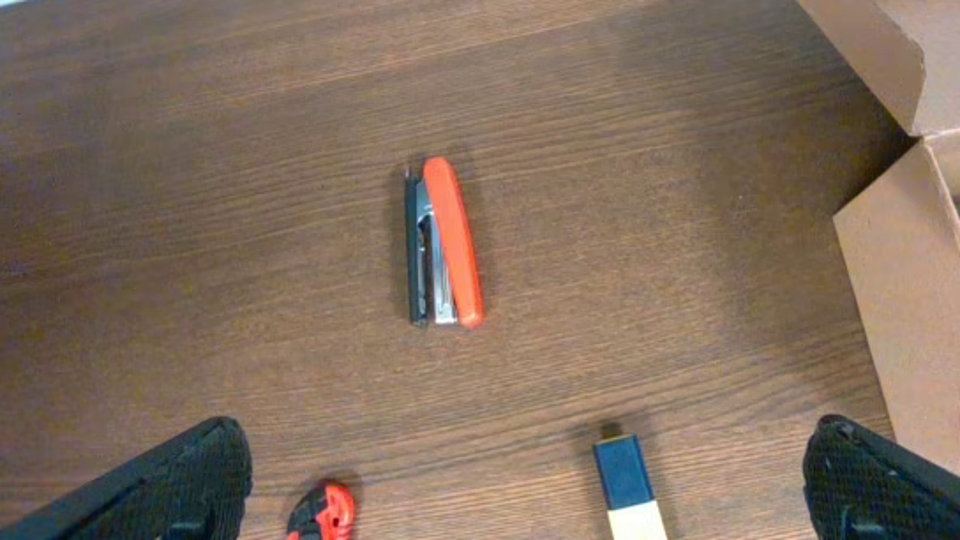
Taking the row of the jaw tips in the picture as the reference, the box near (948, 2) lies above it.
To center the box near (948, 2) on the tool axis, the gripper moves 8.3 inches right and 2.1 inches up.
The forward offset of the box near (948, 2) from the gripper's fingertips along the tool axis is 9.5 inches.
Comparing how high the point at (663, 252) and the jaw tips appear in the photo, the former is higher.
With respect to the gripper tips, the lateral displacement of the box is 8.3 inches right.
